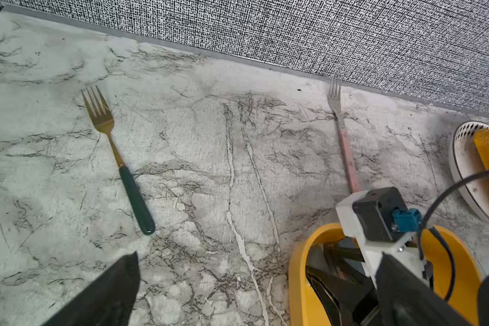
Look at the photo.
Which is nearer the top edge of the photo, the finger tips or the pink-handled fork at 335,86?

the pink-handled fork at 335,86

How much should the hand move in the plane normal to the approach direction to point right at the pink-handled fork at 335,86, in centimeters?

right 15.3 centimeters, down 5.1 centimeters

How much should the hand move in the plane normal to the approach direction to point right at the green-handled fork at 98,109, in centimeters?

left 20.0 centimeters, down 3.5 centimeters

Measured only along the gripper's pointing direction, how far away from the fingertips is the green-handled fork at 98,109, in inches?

9.0 inches

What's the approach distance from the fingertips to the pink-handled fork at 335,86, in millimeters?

367 millimeters

